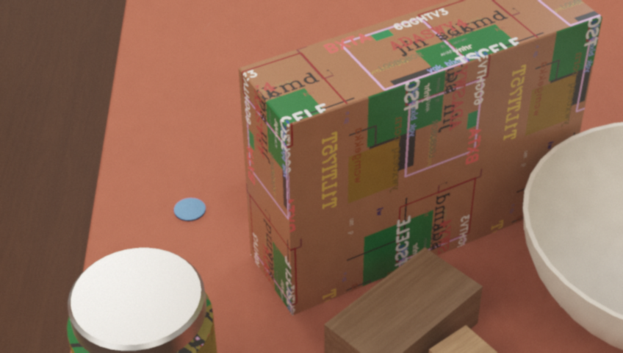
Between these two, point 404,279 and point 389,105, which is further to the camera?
point 404,279

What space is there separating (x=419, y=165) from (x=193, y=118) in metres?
0.246

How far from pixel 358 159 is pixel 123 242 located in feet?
0.666

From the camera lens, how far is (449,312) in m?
0.686

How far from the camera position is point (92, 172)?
222.1cm

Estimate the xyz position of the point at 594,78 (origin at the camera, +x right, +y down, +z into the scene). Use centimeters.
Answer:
(23.1, -8.0, 91.7)

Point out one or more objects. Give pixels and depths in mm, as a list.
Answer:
- coin (189, 209): 803 mm

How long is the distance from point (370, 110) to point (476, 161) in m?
0.110

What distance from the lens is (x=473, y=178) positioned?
2.415ft

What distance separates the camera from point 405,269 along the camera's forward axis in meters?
0.713

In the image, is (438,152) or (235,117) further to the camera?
(235,117)

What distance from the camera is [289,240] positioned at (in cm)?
68.4

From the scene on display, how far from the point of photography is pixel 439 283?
704mm

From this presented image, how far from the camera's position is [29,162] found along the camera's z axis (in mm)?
2244

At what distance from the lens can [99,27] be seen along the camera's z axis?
259.3cm

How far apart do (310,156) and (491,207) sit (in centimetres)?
17.4

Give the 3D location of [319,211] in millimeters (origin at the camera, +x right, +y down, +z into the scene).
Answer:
(5, 21, 681)
